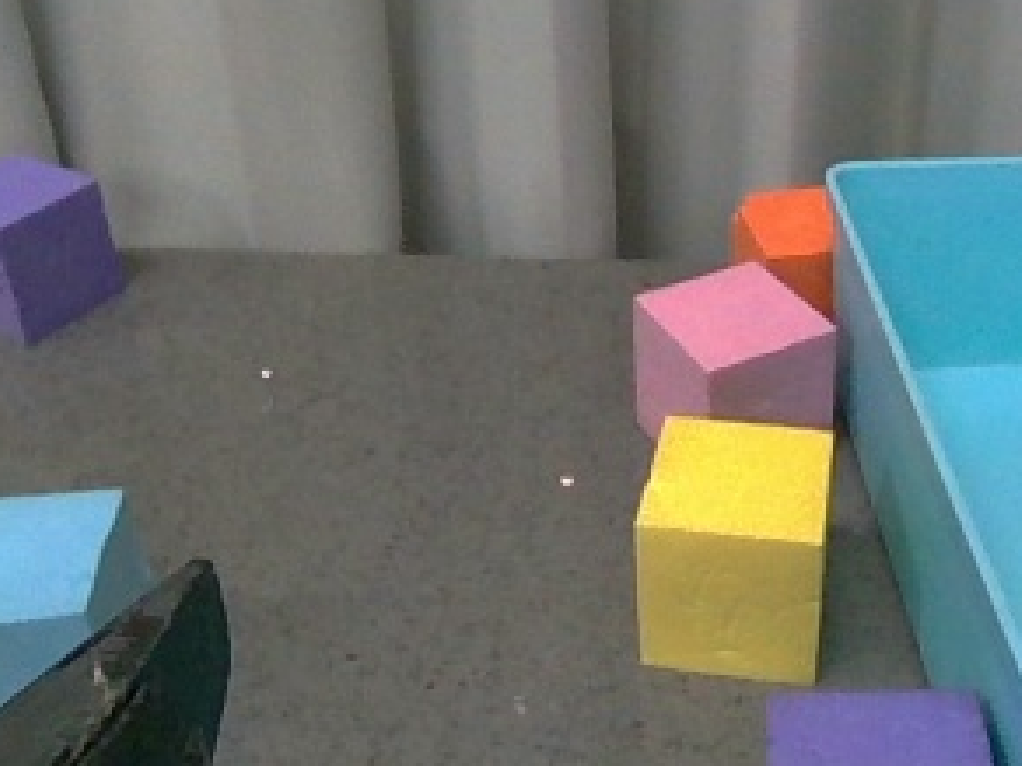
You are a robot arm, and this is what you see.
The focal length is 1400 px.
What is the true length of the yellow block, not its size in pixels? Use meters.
Approximately 0.083 m.

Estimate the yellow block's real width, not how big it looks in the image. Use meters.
Approximately 0.058 m.

